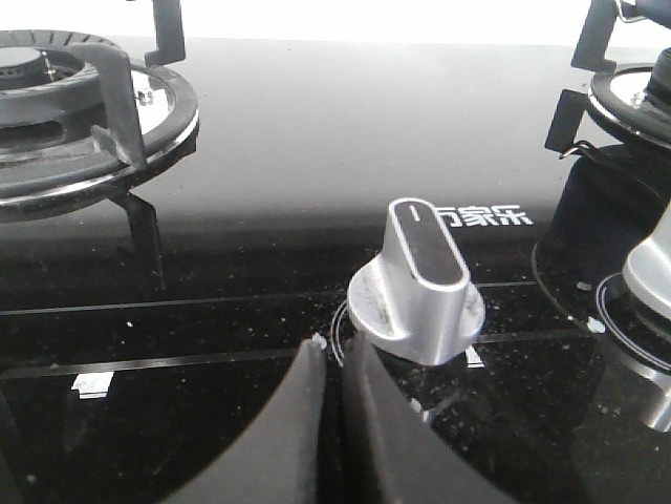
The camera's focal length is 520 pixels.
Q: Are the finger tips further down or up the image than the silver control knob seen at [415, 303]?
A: Down
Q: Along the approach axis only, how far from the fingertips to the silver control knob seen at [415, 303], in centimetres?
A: 2.8 cm
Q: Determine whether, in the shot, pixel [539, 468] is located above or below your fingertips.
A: Below
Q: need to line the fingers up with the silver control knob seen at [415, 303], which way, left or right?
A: Right
